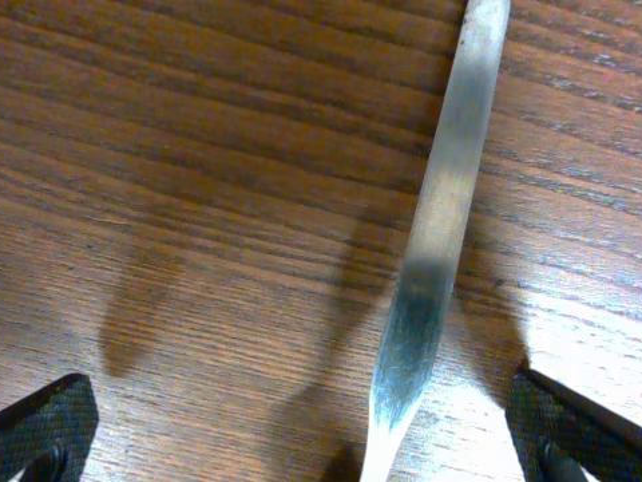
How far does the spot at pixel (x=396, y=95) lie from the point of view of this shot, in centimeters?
7.5
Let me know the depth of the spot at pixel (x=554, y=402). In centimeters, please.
8.0
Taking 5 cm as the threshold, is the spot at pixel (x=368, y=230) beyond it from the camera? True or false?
true
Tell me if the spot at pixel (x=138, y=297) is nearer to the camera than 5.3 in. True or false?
true
